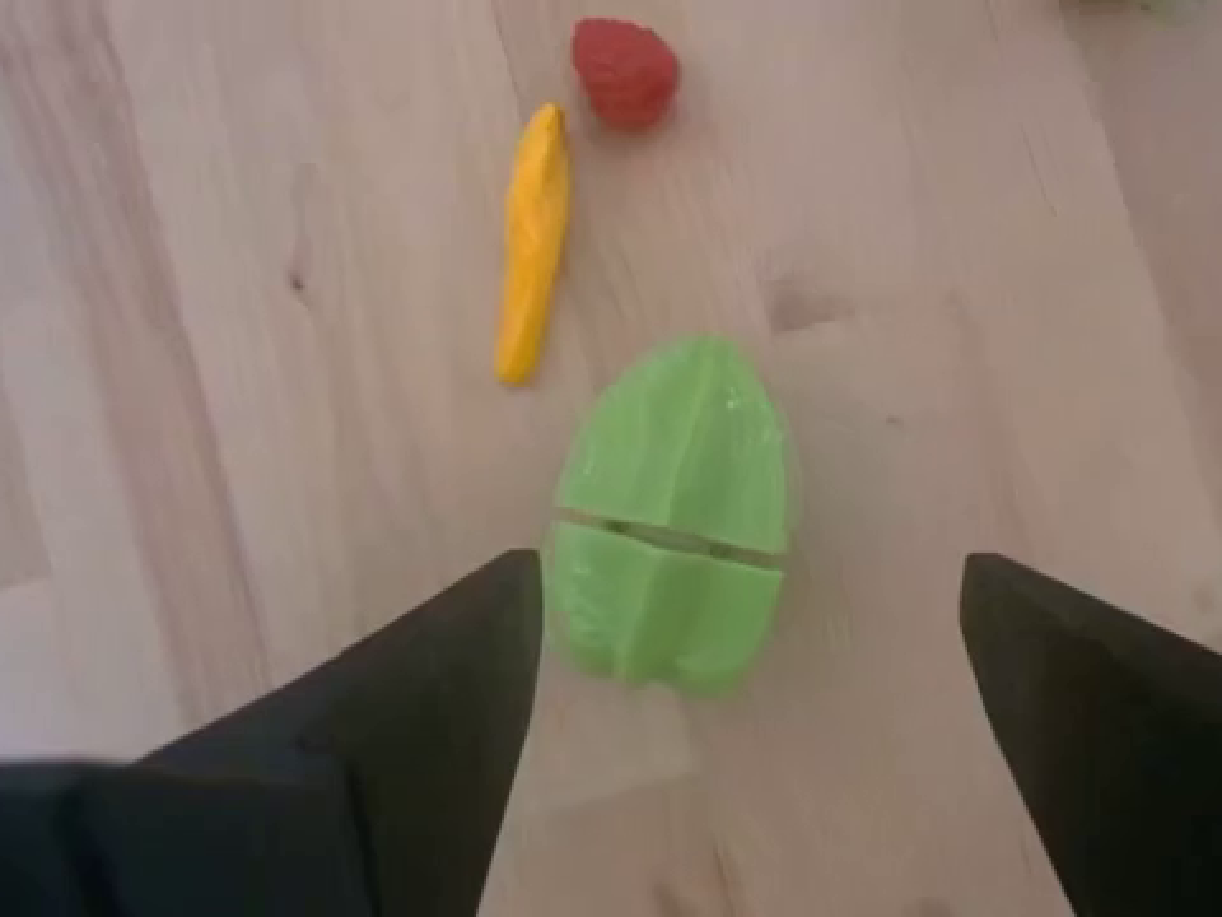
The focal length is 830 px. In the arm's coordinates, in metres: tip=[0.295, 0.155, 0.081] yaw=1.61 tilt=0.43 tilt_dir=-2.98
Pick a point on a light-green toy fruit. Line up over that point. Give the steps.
Light-green toy fruit: at (668, 546)
Where the gripper would land: (759, 564)
Error right in the picture ≈ -0.018 m
Error up in the picture ≈ 0.004 m
Picture right, in the arm's axes = (cos(yaw), sin(yaw)) = (cos(1.61), sin(1.61)) = (-0.039, 0.999)
Picture up, in the arm's axes = (-sin(yaw), cos(yaw)) = (-0.999, -0.039)
Move = error right × picture right + error up × picture up = -0.018 × (-0.039, 0.999) + 0.004 × (-0.999, -0.039) = (-0.003, -0.018) m
Target = tip + move = (0.295, 0.155) + (-0.003, -0.018) = (0.292, 0.137) m
Distance to move = √((-0.003)² + (-0.018)²) = 0.018 m
Already lined up (within 0.02 m)? 0.018 < 0.02, so yes
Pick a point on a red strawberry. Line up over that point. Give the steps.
Red strawberry: at (627, 64)
Where the gripper would land: (759, 564)
Error right in the picture ≈ -0.030 m
Error up in the picture ≈ 0.114 m
Picture right, in the arm's axes = (cos(yaw), sin(yaw)) = (cos(1.61), sin(1.61)) = (-0.039, 0.999)
Picture up, in the arm's axes = (-sin(yaw), cos(yaw)) = (-0.999, -0.039)
Move = error right × picture right + error up × picture up = -0.030 × (-0.039, 0.999) + 0.114 × (-0.999, -0.039) = (-0.113, -0.034) m
Target = tip + move = (0.295, 0.155) + (-0.113, -0.034) = (0.182, 0.121) m
Distance to move = √((-0.113)² + (-0.034)²) = 0.118 m
Already lined up (within 0.02 m)? 0.118 ≥ 0.02, so no
